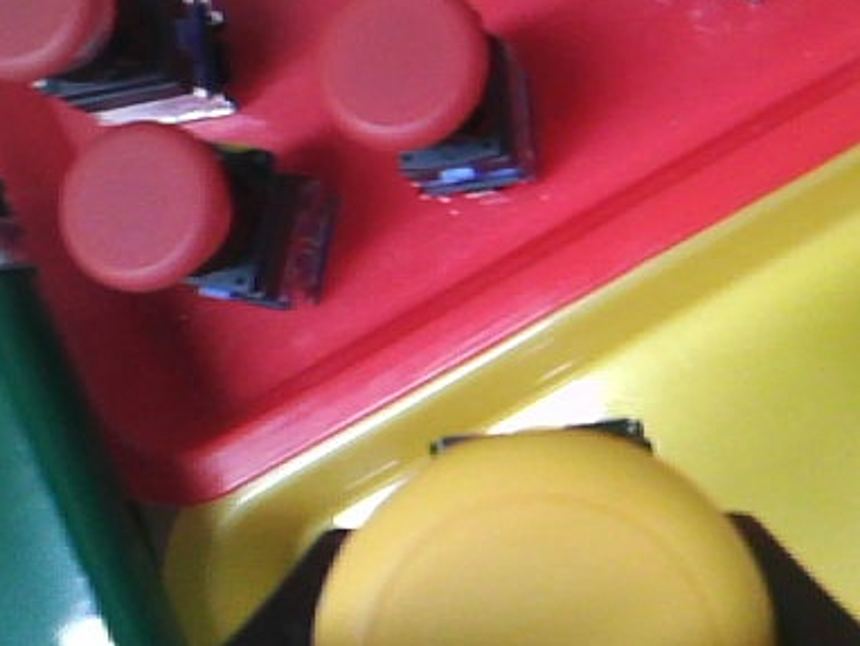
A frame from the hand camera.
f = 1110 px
- Would a rightward swipe starting at the yellow button at pixel (548, 624), as seen by the camera, head toward the red button at pixel (147, 190)?
= no
- Is it correct to say that the red button at pixel (147, 190) sits nearer to the camera than the yellow button at pixel (548, 624)?
= no
- If a wiper moved rightward across the whole photo, which would it pass later, the red button at pixel (147, 190) or the yellow button at pixel (548, 624)?
= the yellow button
- Suppose the yellow button at pixel (548, 624) and the red button at pixel (147, 190) traded spots. Would the yellow button at pixel (548, 624) then be farther from the camera than the red button at pixel (147, 190)?
= yes
